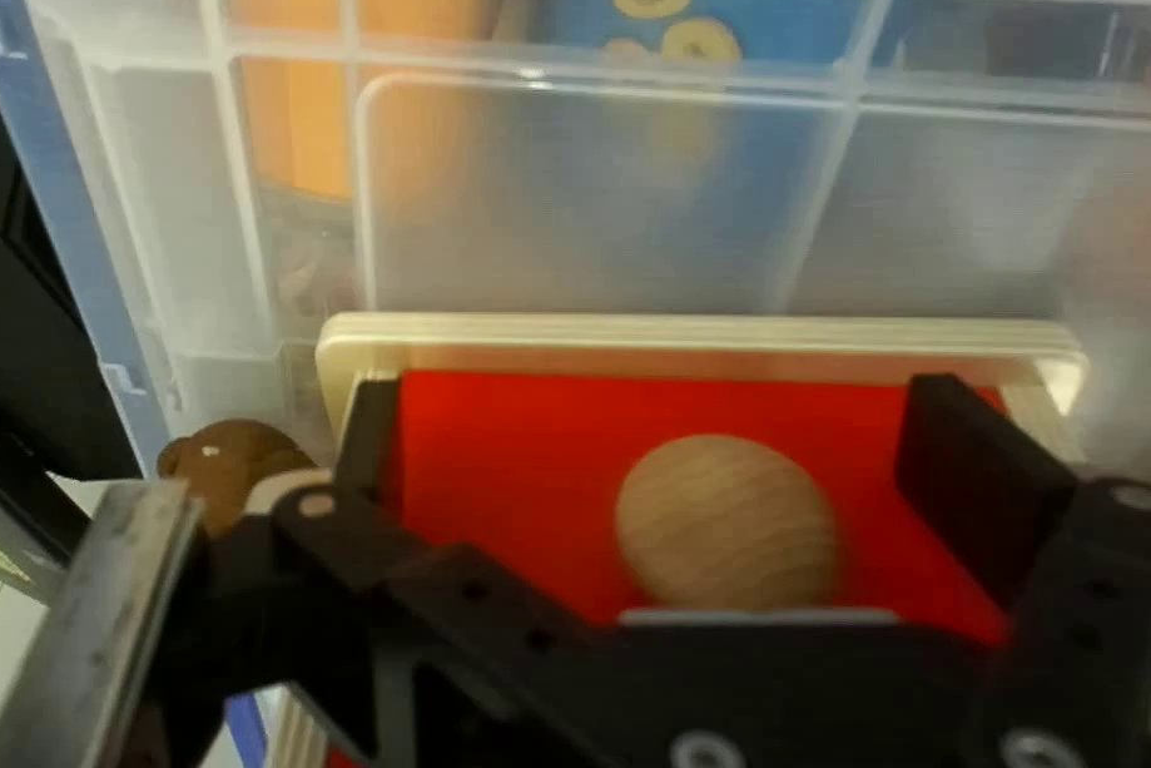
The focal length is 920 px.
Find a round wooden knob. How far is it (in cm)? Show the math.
Pixel: (729, 524)
Edges: (614, 523), (834, 523)
Span in the image = 834 - 614 = 220 px
Actual span ≈ 3.7 cm
Depth = focal length × actual span / span in the image = 920 × 3.7 / 220 = 15.5 cm
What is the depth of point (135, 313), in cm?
20.4
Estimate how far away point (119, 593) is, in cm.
9.4
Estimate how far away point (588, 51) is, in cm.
15.1
